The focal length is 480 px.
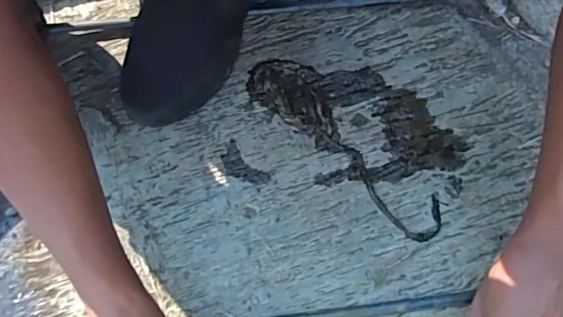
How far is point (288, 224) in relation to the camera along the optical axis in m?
0.470

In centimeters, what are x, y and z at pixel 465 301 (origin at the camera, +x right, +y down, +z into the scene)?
(17.0, 13.2, 43.9)

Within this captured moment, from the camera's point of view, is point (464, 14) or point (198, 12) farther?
point (464, 14)

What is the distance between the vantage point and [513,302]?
359mm

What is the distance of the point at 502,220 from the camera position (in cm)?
46.8

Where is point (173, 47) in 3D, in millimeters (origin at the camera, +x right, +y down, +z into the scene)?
(-105, -109, 464)

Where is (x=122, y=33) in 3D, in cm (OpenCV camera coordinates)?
(-18.1, -14.2, 54.3)

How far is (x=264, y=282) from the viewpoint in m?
0.454

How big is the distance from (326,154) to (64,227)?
0.258 metres

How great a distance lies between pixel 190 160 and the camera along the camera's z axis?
49.5 cm

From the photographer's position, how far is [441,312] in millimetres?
441

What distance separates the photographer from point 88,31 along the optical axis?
1.794 feet

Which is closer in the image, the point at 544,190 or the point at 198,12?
the point at 544,190

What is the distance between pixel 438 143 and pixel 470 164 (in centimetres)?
3.8

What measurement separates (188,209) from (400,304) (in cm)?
22.3

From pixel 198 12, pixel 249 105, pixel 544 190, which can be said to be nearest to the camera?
pixel 544 190

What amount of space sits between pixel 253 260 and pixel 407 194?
0.544 feet

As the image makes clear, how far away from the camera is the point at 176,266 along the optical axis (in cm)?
46.4

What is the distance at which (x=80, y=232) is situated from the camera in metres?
0.338

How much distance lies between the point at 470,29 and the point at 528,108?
108mm

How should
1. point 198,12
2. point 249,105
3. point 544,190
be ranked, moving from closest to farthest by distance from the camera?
1. point 544,190
2. point 198,12
3. point 249,105

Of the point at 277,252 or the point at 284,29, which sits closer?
the point at 277,252

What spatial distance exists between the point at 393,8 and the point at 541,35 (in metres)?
0.168
